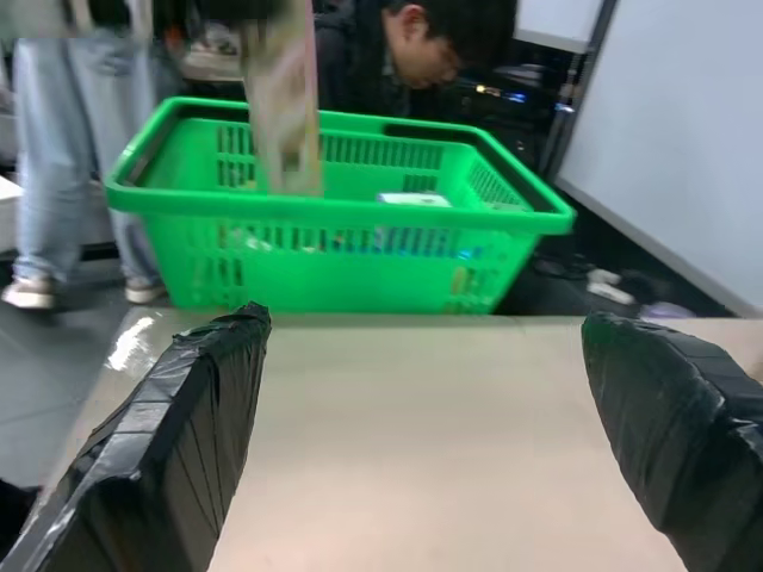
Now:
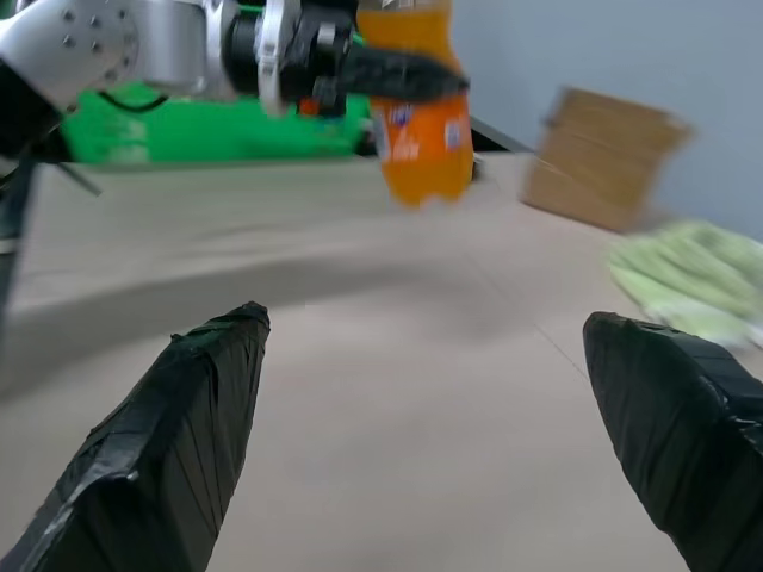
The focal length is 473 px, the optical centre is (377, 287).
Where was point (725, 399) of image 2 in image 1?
on the gripper
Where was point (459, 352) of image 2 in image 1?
out of view
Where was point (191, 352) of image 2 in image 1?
on the gripper
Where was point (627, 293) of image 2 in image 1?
out of view
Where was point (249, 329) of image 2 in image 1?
on the gripper
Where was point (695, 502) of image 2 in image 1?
on the gripper
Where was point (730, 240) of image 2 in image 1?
out of view
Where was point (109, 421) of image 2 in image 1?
on the gripper
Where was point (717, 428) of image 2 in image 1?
on the gripper
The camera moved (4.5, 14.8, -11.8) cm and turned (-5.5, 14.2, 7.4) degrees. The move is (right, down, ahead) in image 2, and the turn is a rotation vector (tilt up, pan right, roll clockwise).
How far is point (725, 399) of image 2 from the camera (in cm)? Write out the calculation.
Same point in image 1: it moves with the camera, so can't triangulate
Depth ~ 6.1 cm
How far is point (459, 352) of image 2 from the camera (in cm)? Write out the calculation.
Same point in image 1: out of view, so can't triangulate
Depth ~ 35.1 cm
